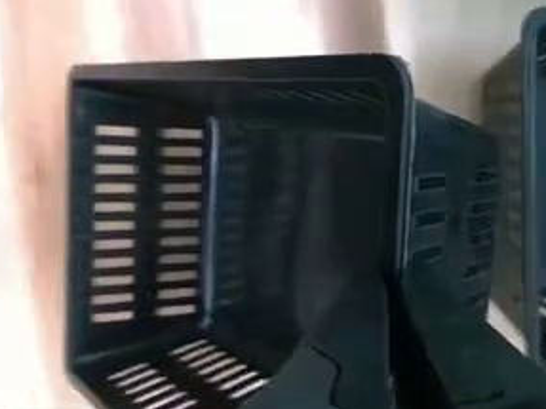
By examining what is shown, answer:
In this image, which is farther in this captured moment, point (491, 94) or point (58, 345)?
point (58, 345)

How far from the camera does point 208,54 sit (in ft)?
0.85

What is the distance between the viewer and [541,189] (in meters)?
0.24

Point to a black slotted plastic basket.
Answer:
(233, 231)

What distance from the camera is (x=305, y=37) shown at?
0.873ft

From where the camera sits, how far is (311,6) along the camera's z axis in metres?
0.27

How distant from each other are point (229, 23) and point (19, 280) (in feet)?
0.45

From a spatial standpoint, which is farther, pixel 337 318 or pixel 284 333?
pixel 284 333

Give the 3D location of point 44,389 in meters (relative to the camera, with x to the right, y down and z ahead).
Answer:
(-0.093, 0.076, 0.259)

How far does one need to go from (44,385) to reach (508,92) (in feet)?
0.70

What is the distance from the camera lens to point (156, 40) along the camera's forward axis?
0.836 feet

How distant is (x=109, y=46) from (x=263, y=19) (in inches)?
2.56

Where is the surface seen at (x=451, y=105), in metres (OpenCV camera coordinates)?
(0.069, -0.038, 0.232)

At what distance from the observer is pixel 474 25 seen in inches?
9.07

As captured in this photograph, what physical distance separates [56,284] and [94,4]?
114 mm

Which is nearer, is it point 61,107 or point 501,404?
point 501,404

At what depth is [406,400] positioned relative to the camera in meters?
0.08

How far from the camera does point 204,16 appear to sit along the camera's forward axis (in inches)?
10.14
